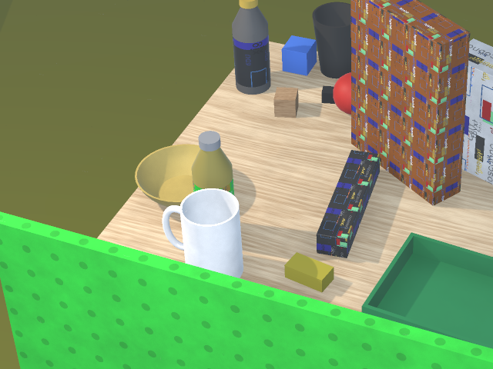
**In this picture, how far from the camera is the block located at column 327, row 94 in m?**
2.20 metres from the camera.

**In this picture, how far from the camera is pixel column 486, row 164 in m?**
2.02 metres from the camera.

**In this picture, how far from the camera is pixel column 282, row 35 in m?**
3.93 metres from the camera.

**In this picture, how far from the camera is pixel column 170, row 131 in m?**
3.60 metres from the camera.

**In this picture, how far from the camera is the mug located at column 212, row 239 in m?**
1.83 metres from the camera.

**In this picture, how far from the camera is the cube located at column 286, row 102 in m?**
2.17 metres from the camera.

